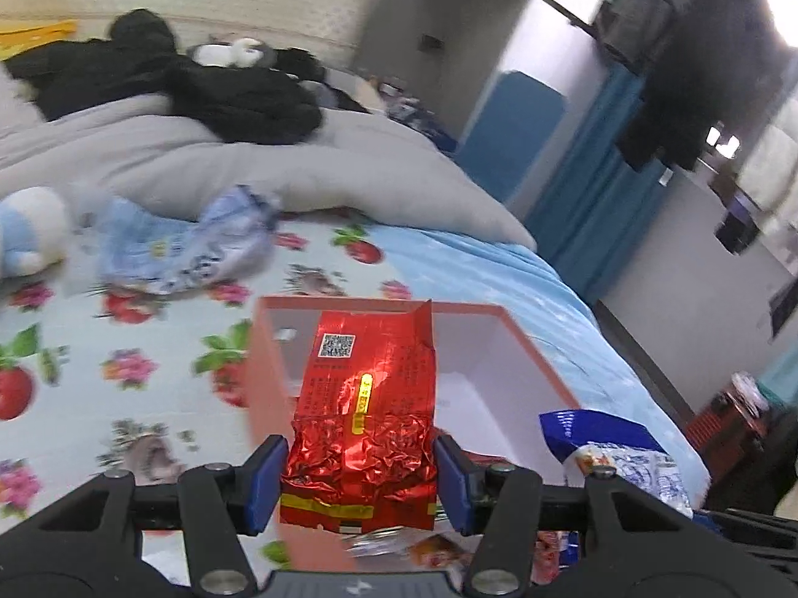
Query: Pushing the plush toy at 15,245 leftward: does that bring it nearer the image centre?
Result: no
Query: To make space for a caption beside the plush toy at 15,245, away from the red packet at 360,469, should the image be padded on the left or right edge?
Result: left
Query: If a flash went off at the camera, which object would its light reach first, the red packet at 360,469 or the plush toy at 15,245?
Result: the red packet
